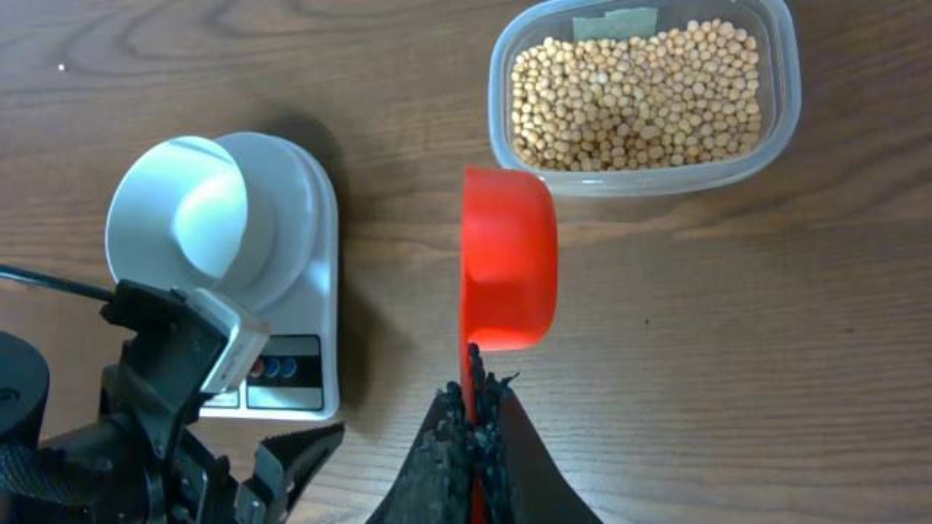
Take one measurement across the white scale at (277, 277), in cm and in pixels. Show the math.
Real size ~ 15.0 cm
Edges: (114, 277), (337, 276)
Size in pixels = sqrt((337 - 114)**2 + (277 - 276)**2) = 223 px
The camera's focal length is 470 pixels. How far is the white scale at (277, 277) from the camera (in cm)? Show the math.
Distance = focal length * real size / size in pixels = 470 * 15.0 / 223 = 31.6 cm
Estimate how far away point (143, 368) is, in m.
0.24
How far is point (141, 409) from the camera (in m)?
0.24
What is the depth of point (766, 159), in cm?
23.4
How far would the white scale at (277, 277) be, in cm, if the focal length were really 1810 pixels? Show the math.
Distance = focal length * real size / size in pixels = 1810 * 15.0 / 223 = 121.7 cm
